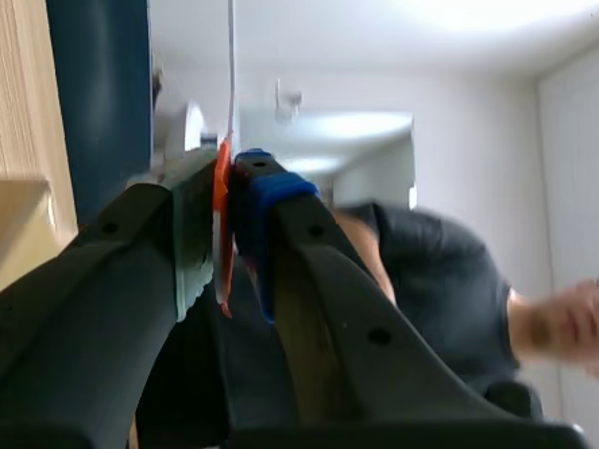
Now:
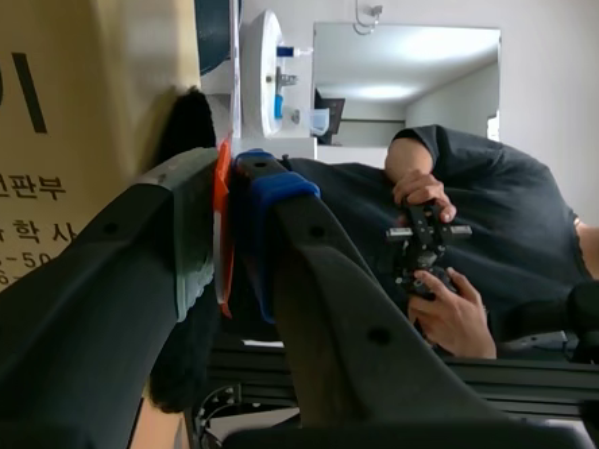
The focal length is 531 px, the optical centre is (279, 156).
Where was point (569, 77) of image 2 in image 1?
[477, 156]
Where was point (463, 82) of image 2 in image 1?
[382, 161]
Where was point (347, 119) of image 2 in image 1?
hidden
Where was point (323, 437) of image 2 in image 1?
on the gripper
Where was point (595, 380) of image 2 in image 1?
out of view
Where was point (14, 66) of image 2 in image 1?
out of view
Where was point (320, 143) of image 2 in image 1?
hidden
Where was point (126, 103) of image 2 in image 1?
out of view
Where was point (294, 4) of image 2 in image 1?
[217, 92]
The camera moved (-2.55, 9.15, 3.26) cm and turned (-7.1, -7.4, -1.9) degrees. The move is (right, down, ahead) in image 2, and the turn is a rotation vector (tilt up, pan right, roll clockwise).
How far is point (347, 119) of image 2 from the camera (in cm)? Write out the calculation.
In image 1: hidden, so can't triangulate
Depth ≈ 318.3 cm
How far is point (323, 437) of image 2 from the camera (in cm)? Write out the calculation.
In image 1: it moves with the camera, so can't triangulate
Depth ≈ 4.3 cm
